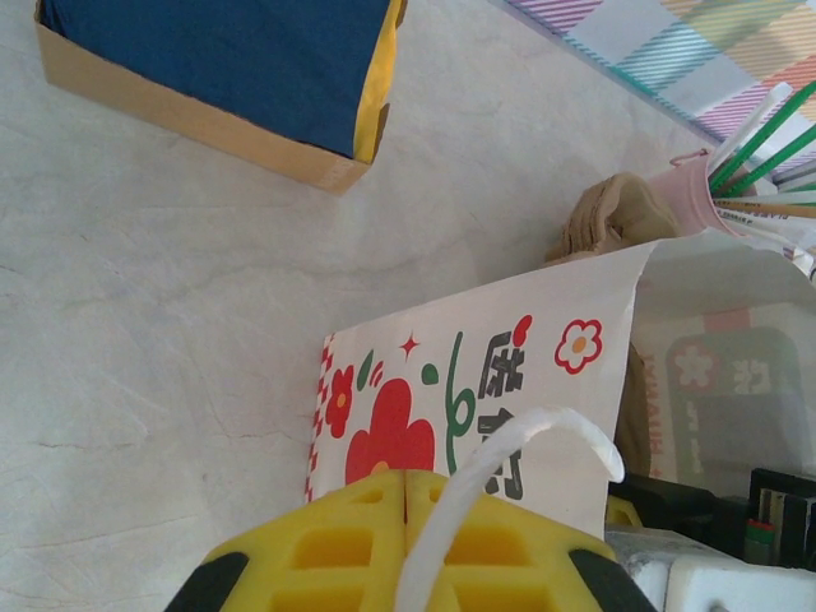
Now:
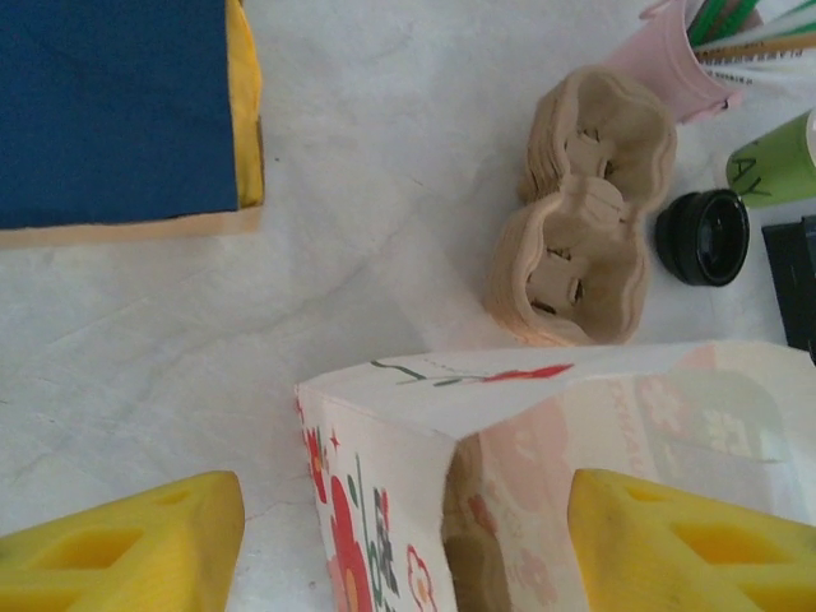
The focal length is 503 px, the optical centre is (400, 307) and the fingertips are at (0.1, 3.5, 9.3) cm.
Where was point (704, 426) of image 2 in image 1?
[731, 375]
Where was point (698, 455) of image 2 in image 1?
[720, 403]
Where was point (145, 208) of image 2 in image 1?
[283, 128]
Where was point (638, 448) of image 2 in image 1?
[658, 411]
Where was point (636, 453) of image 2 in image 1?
[656, 416]
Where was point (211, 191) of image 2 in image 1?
[334, 139]
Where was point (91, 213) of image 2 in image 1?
[240, 112]
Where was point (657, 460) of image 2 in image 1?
[675, 420]
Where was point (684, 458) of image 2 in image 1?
[705, 409]
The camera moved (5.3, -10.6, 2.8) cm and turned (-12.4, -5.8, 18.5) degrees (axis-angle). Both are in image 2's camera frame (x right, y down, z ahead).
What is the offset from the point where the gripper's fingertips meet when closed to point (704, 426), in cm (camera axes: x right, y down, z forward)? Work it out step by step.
Match in image 1: (731, 375)
Lens distortion: small
Without the rotation = (731, 375) rotated by (12.4, 5.8, -18.5) degrees = (803, 141)
Disparity in y = 141 - 426 = -285 px
Pixels from centre = 141 - 307 = -166 px
Depth = (focal length * move down - pixels from centre * move ahead) / disparity = (503 * (-10.6) - (-166) * 2.8) / (-285) = (-5331.8 - (-464.8)) / (-285) = -4867 / (-285) = 17.1 cm
Right of the camera: about 10.5 cm
Down from the camera: about 4.1 cm
Offset = (right, down, depth) - fingertips = (10.5, 4.1, 17.1) - (0.1, 3.5, 9.3) = (10.4, 0.6, 7.8) cm
Would closing now pinch that exact spot? no
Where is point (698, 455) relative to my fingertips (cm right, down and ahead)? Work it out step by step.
Match in image 1: (720, 403)
Lens distortion: small
Without the rotation = (720, 403) rotated by (12.4, 5.8, -18.5) degrees = (795, 175)
Disparity in y = 175 - 455 = -280 px
Pixels from centre = 175 - 307 = -132 px
Depth = (focal length * move down - pixels from centre * move ahead) / disparity = (503 * (-10.6) - (-132) * 2.8) / (-280) = (-5331.8 - (-369.6)) / (-280) = -4962.2 / (-280) = 17.7 cm
Right of the camera = (x - centre x) * depth / focal length = (698 - 400) * 17.7 / 503 = 10.5 cm
Down from the camera = (y - centre y) * depth / focal length = (455 - 307) * 17.7 / 503 = 5.2 cm
Offset = (right, down, depth) - fingertips = (10.5, 5.2, 17.7) - (0.1, 3.5, 9.3) = (10.4, 1.7, 8.4) cm
Would closing now pinch that exact spot? no
